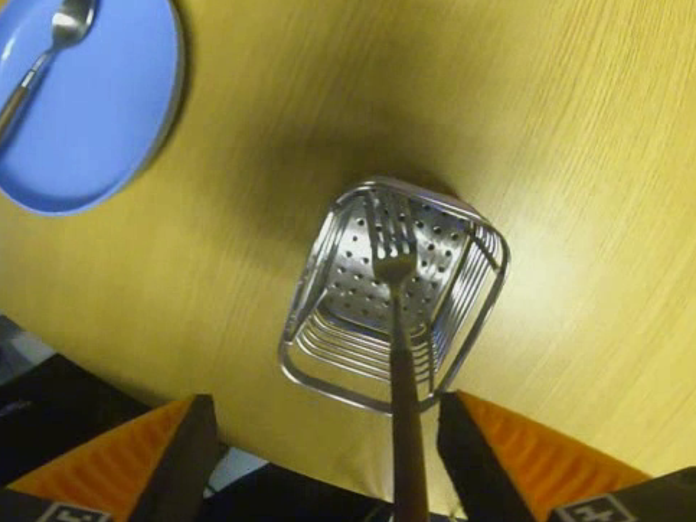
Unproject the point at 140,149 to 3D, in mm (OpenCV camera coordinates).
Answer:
(-135, -82, 279)

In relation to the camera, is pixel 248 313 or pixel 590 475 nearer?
pixel 590 475

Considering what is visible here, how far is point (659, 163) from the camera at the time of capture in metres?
0.239

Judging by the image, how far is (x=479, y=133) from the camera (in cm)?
25.4

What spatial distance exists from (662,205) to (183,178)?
30.5 cm

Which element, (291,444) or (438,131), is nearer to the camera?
(438,131)

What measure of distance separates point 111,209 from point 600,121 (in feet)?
1.069

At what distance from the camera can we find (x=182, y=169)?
286 mm

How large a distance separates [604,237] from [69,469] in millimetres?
285

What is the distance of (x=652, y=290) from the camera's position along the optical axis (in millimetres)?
257

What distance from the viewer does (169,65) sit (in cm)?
26.4

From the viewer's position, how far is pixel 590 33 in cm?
22.7

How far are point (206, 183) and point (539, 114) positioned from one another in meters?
0.209

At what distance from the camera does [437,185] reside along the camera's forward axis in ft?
0.869

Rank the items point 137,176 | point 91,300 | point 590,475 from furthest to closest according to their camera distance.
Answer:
point 91,300 → point 137,176 → point 590,475

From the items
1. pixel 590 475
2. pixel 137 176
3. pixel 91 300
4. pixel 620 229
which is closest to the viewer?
pixel 590 475

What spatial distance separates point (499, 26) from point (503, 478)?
0.262m

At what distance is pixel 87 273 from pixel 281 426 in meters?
0.192

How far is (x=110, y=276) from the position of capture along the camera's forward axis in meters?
0.312

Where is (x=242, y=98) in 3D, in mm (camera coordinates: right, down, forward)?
(-65, -114, 271)

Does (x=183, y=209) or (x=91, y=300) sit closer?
(x=183, y=209)

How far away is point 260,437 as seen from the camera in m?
0.324

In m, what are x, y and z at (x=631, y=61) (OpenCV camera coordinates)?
(0.177, -0.135, 0.226)
